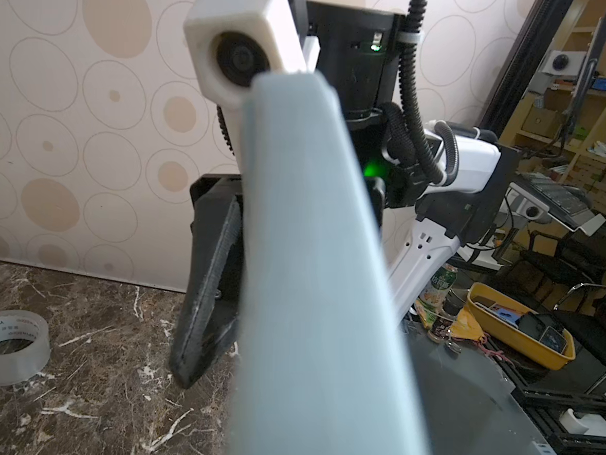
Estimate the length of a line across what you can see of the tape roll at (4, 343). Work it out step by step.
Physical span ≈ 10.4 cm
Edge pixels: (1, 310), (8, 385)
Span in pixels = √((8 − 1)² + (385 − 310)²) = 75 px
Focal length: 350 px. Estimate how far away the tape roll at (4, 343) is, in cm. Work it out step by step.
Depth = focal length × physical span / span in pixels = 350 × 10.4 / 75 = 48.5 cm
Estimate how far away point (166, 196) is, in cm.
70.4
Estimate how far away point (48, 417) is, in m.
0.450
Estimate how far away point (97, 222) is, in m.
0.714
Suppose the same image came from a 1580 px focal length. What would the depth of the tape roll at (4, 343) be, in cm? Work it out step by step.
Depth = focal length × physical span / span in pixels = 1580 × 10.4 / 75 = 219.1 cm
